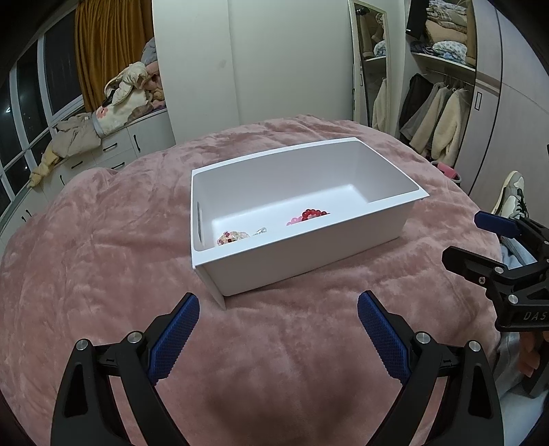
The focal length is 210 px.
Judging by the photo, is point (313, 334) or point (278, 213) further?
point (278, 213)

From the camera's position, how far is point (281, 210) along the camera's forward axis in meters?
0.357

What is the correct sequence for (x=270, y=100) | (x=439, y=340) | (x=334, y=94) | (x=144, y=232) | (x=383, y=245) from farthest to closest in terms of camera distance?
(x=334, y=94) > (x=270, y=100) > (x=144, y=232) > (x=383, y=245) > (x=439, y=340)

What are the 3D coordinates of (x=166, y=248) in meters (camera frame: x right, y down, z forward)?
(-0.172, 0.019, 0.299)

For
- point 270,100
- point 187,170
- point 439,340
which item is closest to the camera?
point 439,340

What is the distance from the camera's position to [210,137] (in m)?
0.595

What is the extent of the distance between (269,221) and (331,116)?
1.310 m

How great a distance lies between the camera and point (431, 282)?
229 millimetres

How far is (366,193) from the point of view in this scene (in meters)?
0.358

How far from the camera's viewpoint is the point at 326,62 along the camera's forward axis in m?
0.980

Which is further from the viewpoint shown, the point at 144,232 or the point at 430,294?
the point at 144,232

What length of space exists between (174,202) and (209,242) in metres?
0.160

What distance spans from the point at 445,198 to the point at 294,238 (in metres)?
0.352

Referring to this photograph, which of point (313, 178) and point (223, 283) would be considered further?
point (313, 178)

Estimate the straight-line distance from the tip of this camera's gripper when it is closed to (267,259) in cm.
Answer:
8.9

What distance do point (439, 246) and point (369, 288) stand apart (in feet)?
0.503

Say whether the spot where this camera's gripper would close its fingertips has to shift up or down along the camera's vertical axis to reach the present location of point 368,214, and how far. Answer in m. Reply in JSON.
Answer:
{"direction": "up", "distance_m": 0.057}

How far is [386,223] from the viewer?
0.246 metres

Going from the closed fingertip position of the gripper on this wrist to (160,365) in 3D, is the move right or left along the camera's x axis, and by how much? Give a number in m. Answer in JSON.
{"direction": "left", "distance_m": 0.046}

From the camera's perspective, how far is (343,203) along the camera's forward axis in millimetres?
361

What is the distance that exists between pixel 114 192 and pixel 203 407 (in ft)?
1.643

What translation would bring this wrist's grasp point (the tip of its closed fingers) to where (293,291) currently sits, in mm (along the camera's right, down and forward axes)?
(21, 33, 126)

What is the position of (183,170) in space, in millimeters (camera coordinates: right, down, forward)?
(-223, -158, 452)

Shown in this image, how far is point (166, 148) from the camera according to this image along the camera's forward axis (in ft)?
4.132

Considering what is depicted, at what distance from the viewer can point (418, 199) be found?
0.695 ft

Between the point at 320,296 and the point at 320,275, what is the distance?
3.0 centimetres

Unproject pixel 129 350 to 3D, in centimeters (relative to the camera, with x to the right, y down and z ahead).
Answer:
(-5.7, 4.4, 5.7)
